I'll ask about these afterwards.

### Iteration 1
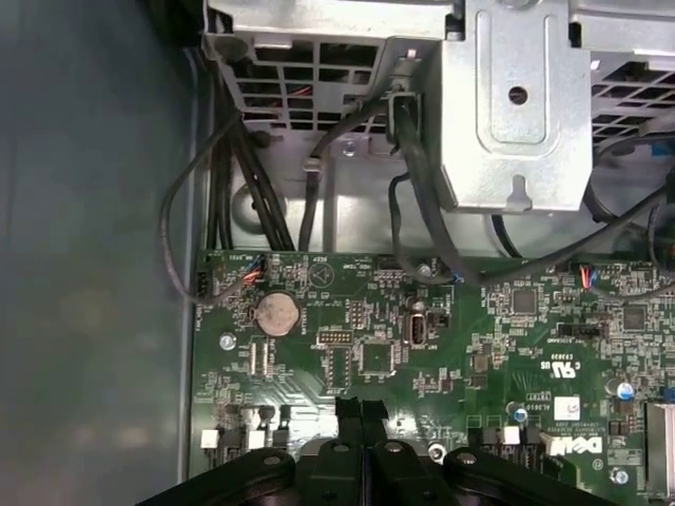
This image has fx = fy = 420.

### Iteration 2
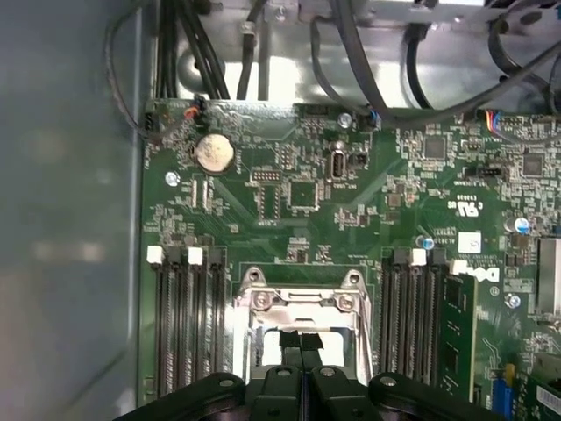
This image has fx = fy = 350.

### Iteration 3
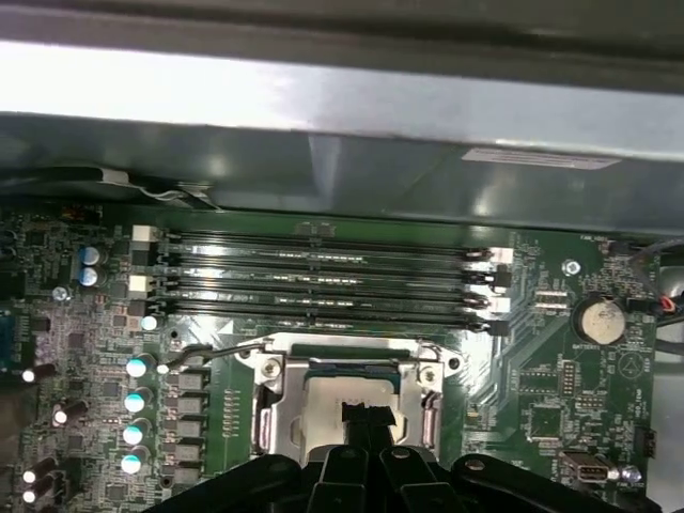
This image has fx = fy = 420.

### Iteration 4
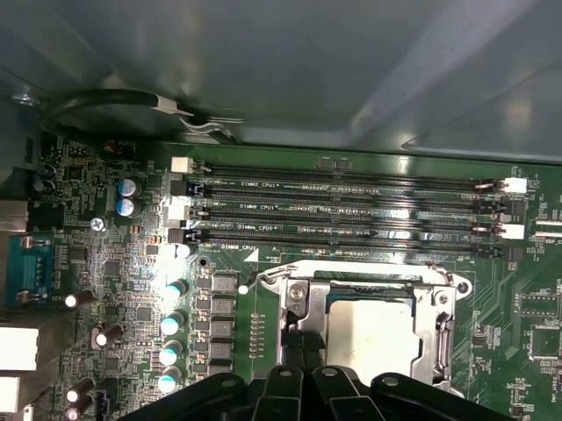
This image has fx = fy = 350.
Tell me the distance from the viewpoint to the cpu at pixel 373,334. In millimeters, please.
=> 163 mm
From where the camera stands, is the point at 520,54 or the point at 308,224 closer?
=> the point at 520,54
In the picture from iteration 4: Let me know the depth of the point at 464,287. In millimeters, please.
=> 174 mm
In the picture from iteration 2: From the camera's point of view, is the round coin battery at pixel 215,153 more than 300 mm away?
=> no
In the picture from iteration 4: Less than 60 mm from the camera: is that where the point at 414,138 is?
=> no
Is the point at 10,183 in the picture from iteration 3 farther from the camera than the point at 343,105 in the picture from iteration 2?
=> no
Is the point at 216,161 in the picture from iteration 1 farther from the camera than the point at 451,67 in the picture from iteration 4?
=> yes
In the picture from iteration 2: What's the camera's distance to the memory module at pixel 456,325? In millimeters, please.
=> 179 mm
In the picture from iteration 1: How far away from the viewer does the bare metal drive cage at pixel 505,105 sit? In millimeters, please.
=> 131 mm
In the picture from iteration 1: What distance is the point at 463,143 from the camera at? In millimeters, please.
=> 129 mm
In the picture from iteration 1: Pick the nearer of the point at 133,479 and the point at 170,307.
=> the point at 133,479
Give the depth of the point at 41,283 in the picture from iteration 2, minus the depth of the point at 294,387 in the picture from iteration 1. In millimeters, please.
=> -91 mm
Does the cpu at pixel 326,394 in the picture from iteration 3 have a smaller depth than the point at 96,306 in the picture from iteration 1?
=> no
